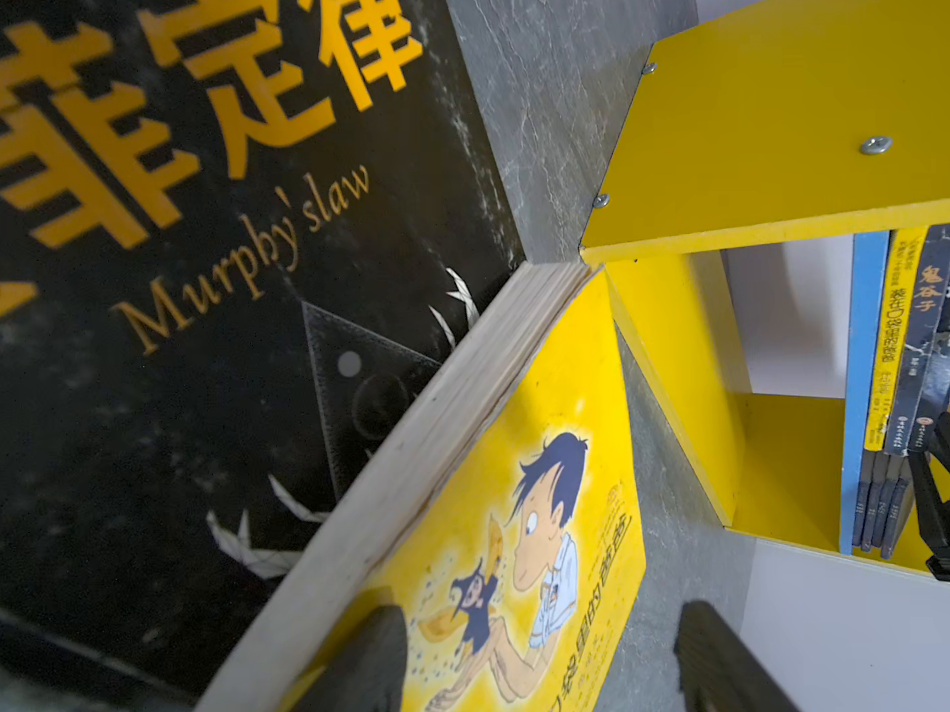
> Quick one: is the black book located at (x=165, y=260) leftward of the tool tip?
Yes
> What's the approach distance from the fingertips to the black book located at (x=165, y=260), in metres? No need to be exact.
About 0.02m, forward only.
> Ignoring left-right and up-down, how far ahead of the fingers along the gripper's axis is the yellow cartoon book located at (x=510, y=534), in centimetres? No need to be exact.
I'd say 4cm.
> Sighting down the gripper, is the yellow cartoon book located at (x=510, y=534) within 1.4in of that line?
Yes
